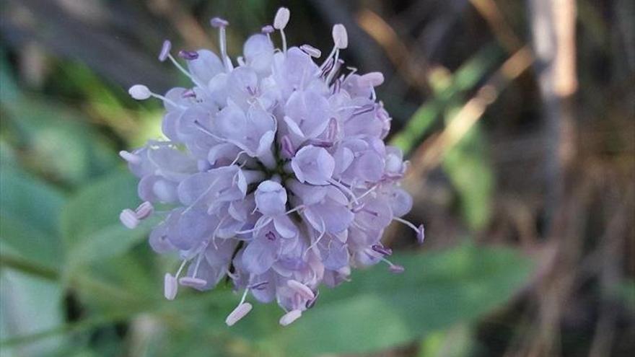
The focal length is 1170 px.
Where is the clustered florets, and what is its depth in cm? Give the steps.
Position in the image: (269, 172)
Endpoints: (254, 36), (286, 324)
Size in the image = √((286 - 254)² + (324 - 36)²) = 290 px
Physical size ≈ 2.4 cm
Depth = focal length × physical size / size in the image = 1170 × 2.4 / 290 = 9.7 cm
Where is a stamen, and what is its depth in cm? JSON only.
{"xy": [147, 94], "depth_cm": 9.9}
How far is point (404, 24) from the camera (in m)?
0.15
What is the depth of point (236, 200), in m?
0.10
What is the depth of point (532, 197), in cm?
14.2
